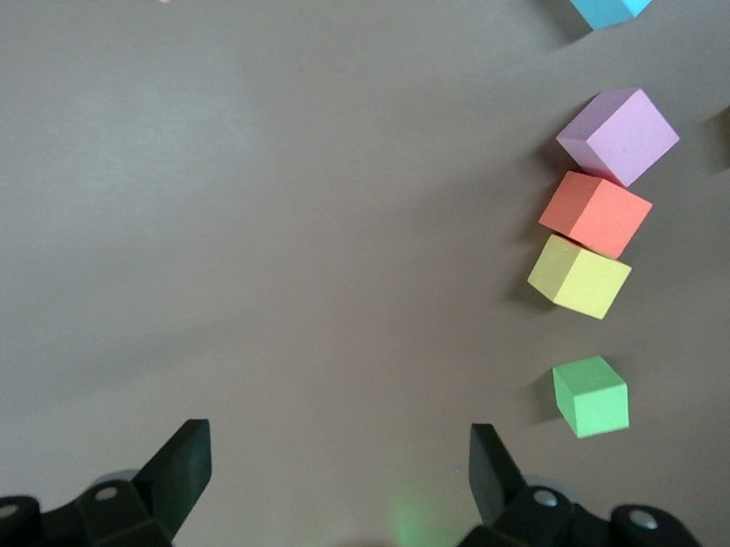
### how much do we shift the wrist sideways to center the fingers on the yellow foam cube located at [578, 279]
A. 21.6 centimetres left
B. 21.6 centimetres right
B

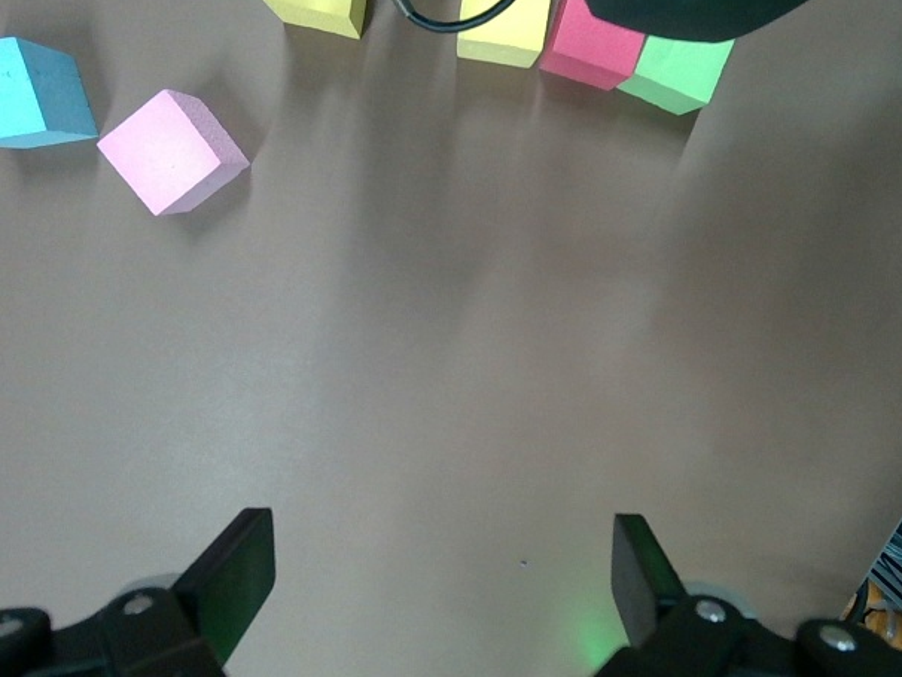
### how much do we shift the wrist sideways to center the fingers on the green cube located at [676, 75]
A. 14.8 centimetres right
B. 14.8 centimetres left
A

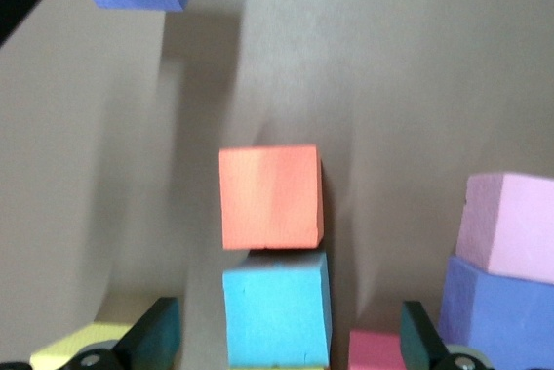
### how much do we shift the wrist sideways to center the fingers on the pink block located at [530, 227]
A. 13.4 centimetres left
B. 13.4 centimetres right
B

